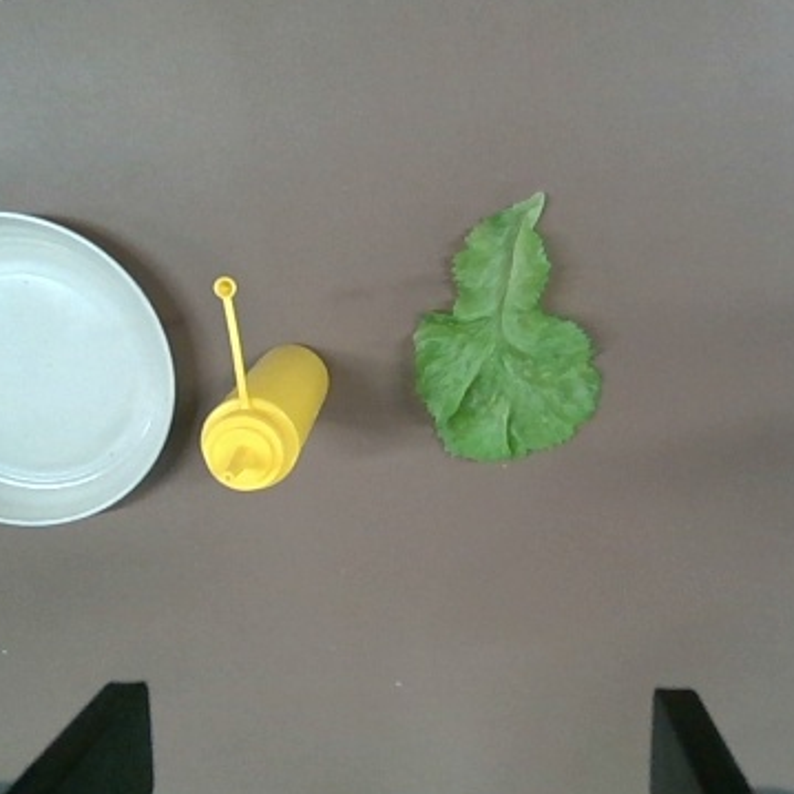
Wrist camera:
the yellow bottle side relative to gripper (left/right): left
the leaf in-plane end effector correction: 4.0 centimeters right; 2.9 centimeters up
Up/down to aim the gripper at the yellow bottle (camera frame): up
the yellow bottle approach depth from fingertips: 24.4 centimeters
